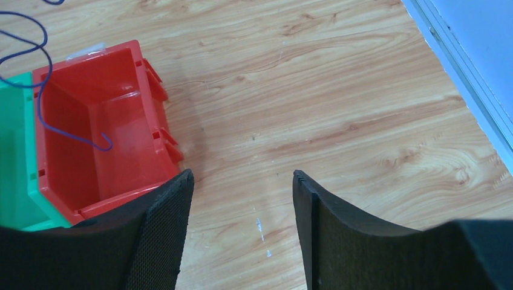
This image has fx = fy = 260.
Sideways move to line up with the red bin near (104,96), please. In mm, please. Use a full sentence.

Taken left-right from the claw, the red bin is located 194 mm left.

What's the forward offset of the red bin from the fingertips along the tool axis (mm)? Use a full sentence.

The remaining forward travel before the fingers are even with the red bin is 188 mm.

